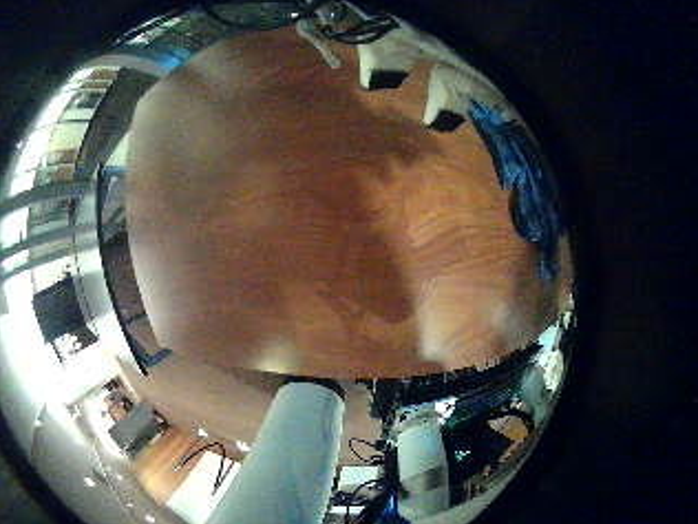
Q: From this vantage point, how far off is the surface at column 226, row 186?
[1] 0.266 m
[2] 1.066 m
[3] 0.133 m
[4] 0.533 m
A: [3] 0.133 m
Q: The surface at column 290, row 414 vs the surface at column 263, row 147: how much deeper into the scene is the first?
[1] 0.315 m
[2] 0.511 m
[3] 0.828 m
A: [2] 0.511 m
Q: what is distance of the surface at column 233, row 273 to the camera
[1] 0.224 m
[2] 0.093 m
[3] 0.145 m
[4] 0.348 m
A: [3] 0.145 m
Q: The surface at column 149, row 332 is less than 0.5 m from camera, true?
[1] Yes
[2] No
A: [2] No
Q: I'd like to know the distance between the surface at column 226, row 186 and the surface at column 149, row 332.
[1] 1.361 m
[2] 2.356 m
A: [2] 2.356 m
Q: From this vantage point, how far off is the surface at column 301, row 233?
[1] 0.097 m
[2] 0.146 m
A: [2] 0.146 m
